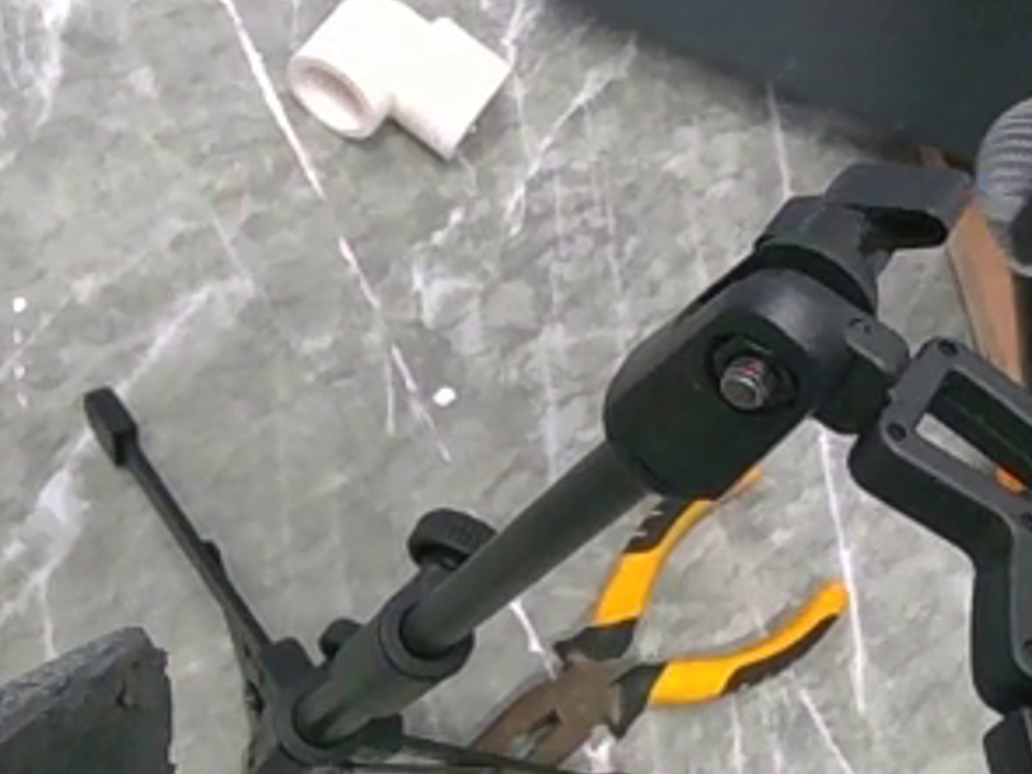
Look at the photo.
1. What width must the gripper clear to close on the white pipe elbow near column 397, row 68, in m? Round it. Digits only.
0.06
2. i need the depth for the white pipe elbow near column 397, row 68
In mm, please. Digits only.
483
